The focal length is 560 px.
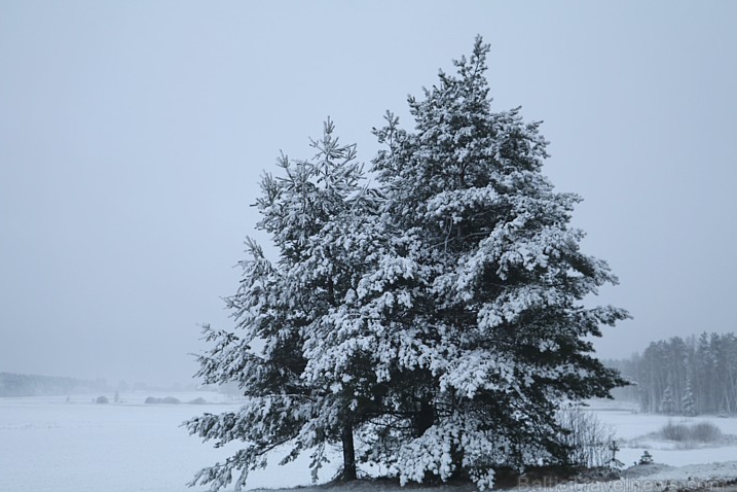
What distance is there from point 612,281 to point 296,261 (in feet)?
28.0

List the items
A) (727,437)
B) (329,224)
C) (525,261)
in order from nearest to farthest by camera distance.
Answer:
(525,261)
(329,224)
(727,437)

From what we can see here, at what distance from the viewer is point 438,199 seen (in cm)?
1389

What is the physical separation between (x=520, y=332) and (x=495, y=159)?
4540mm

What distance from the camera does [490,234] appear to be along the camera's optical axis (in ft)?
45.0

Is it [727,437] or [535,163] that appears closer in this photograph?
[535,163]

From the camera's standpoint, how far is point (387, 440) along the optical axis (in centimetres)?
1509

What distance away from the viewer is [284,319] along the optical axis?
15.8 m

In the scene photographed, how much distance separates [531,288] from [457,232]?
3141 mm

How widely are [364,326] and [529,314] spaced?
3.81 metres

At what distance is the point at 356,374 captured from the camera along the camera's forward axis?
1355 cm

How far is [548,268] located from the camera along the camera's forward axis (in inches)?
487

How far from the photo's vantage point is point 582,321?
44.6 ft

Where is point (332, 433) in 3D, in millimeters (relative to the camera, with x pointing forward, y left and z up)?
(15238, 981, -5113)

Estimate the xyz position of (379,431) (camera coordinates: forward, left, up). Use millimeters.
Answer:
(15443, -312, -5125)

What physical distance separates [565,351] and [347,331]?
518 centimetres

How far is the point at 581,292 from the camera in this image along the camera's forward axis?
14069mm

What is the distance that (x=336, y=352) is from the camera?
12720 millimetres

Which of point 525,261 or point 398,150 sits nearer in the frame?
point 525,261

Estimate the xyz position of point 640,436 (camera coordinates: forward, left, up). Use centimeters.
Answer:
(5464, -2661, -1862)

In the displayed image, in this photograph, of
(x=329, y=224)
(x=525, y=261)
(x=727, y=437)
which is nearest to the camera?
(x=525, y=261)

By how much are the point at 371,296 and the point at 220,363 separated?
4736 mm

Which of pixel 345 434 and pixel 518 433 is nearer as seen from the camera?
pixel 518 433
